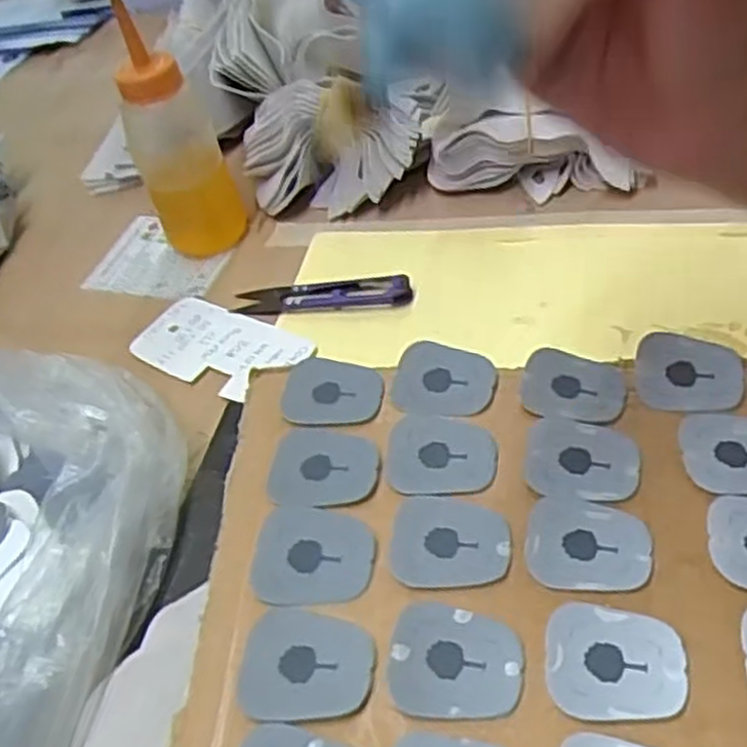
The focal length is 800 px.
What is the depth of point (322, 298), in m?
0.431
